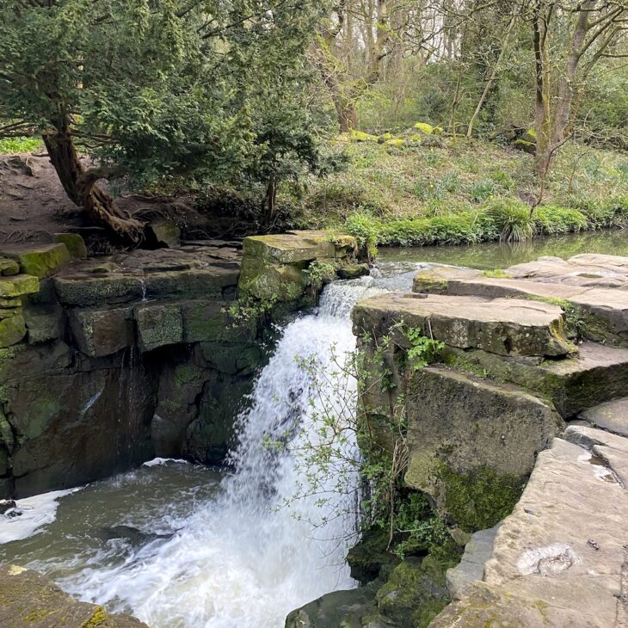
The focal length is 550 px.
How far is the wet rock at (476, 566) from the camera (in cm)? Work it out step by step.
Endpoints: (500, 523), (449, 594)
Physical span ≈ 34.8 cm
Apparent span = √((500 - 449)² + (594 - 523)²) = 87 px
Depth = focal length · physical span / apparent span = 550 · 34.8 / 87 = 220.0 cm
